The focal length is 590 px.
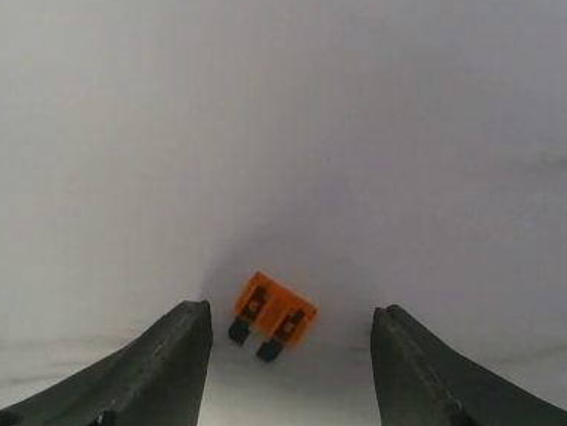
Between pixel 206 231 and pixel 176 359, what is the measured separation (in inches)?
1.83

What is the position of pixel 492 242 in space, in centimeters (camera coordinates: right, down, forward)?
(5.4, 0.8, 14.9)

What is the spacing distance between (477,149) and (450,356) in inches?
2.53

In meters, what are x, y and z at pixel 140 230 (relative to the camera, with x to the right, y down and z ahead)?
(-0.036, 0.005, 0.150)

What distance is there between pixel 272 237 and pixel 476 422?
0.085m

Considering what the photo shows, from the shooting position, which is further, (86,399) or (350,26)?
(350,26)

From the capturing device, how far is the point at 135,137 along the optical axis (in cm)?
14.9

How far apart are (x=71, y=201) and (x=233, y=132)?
4.4 centimetres

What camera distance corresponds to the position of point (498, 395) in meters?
0.085

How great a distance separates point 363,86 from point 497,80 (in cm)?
3.3

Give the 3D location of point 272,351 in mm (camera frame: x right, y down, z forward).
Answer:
(-3, 36, 151)

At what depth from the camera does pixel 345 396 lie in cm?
15.2

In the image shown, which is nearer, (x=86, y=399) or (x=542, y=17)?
(x=86, y=399)

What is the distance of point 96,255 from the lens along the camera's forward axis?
151mm

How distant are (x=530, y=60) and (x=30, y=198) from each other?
0.427ft

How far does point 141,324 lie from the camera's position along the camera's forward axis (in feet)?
0.498

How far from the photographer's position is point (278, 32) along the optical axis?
0.148m

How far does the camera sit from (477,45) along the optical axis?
147 mm

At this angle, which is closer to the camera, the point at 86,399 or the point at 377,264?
the point at 86,399

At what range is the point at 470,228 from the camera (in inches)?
5.86

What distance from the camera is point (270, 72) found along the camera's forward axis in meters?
0.148
